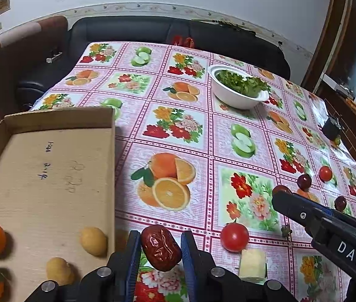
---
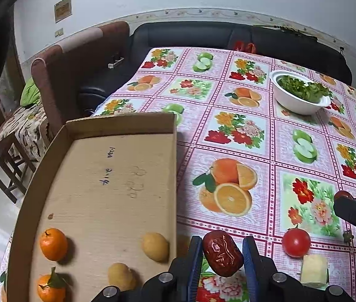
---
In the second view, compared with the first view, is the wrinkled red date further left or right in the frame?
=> right
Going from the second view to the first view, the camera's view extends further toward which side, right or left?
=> right
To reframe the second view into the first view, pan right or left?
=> right
